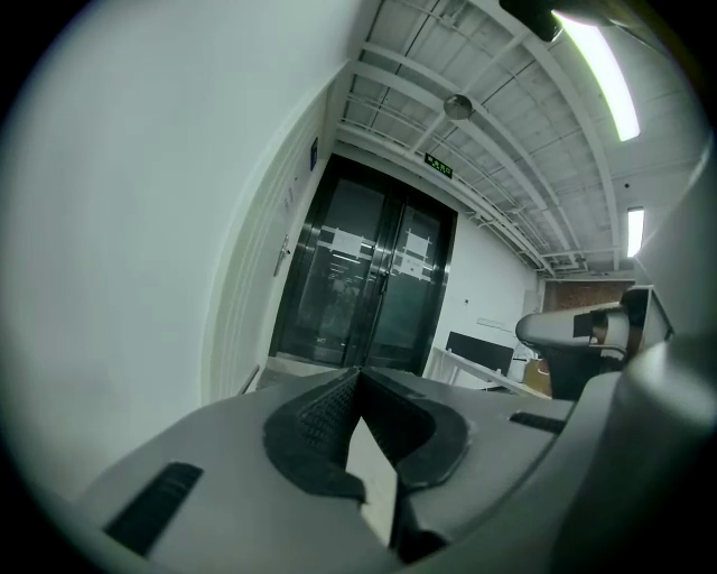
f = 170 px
distance to the point at <421, 340> minus distance to the point at <332, 136>: 0.78 m
distance to the point at <480, 222> minus distance to the point at <318, 343>: 0.40 m
the point at <416, 312> z-depth: 2.03 m
the point at <413, 240>–the point at <318, 343> distance: 1.65 m
the point at <439, 341> depth value: 2.01 m
3D distance between the point at <439, 341> and the point at <416, 312>: 0.51 m
